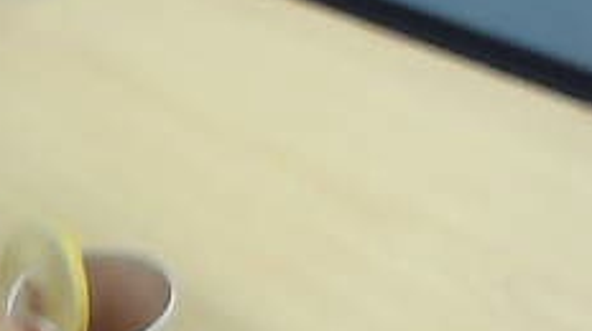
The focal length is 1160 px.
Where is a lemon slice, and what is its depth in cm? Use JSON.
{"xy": [47, 286], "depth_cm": 53.4}
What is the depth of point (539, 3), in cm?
223.4
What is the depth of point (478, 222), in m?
0.696
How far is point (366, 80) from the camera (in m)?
0.851
